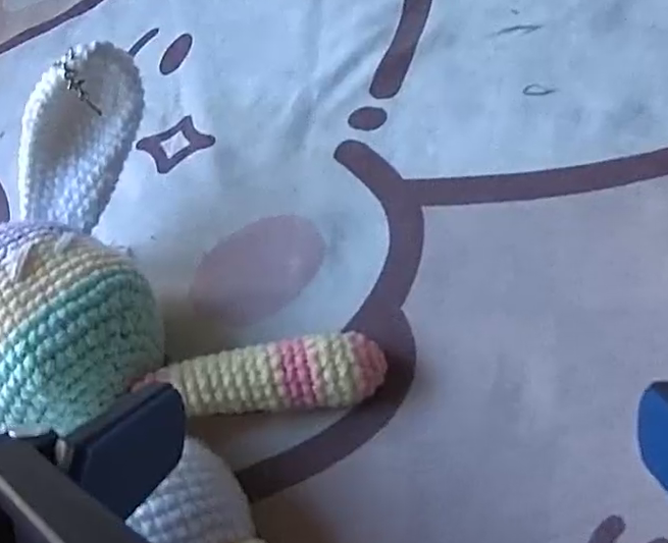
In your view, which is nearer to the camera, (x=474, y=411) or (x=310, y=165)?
(x=474, y=411)

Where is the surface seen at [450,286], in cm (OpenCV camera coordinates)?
(3.6, 0.5, 23.3)

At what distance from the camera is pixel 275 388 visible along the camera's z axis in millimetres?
215

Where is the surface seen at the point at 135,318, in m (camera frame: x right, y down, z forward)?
(-0.058, 0.014, 0.219)

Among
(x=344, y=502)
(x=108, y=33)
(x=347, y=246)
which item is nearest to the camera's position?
(x=344, y=502)

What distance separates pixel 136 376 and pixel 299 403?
4.9 cm

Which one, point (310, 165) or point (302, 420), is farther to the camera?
point (310, 165)

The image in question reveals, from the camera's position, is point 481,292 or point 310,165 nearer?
point 481,292

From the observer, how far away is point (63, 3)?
1.240 ft

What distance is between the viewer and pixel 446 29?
0.283m

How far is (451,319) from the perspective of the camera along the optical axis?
0.228m

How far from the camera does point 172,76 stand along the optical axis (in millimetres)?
317

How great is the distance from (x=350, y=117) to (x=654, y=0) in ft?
0.414

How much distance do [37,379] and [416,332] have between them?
0.112m

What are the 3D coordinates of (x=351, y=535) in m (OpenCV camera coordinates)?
(0.004, 0.075, 0.208)

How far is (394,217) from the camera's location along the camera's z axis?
0.251 meters

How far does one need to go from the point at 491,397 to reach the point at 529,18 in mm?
149

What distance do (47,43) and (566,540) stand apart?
33.2cm

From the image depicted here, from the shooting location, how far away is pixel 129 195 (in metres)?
0.293

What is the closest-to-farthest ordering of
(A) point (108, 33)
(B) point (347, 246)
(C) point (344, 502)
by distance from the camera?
1. (C) point (344, 502)
2. (B) point (347, 246)
3. (A) point (108, 33)

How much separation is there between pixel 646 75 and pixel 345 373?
0.148m

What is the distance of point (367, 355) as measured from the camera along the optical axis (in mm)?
217

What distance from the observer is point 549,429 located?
0.204m
